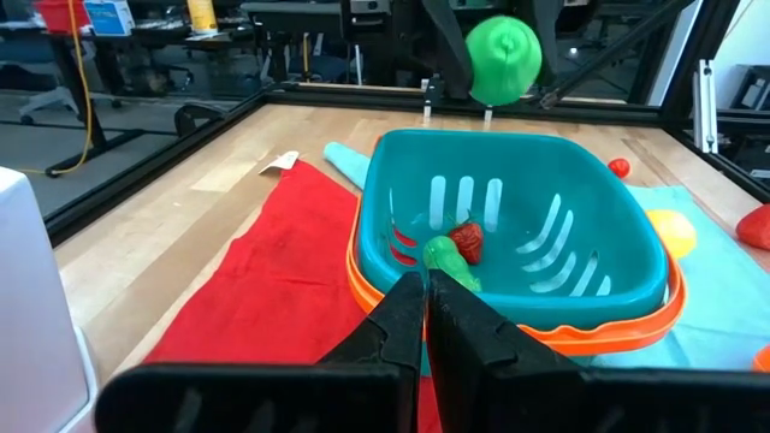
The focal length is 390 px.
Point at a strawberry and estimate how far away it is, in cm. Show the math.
Pixel: (466, 233)
Edge pixels: (460, 225), (481, 256)
Span in pixels = √((481 − 460)² + (256 − 225)²) = 37 px
Physical span ≈ 3.1 cm
Distance = focal length × physical span ÷ span in pixels = 390 × 3.1 ÷ 37 = 32.7 cm
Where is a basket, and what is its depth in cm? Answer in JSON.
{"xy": [570, 271], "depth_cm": 28.8}
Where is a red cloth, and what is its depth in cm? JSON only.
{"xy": [273, 310], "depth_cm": 27.7}
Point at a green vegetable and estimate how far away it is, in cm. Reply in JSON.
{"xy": [442, 257], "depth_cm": 28.9}
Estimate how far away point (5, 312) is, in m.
0.157
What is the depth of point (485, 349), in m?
0.062
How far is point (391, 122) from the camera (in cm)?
64.9
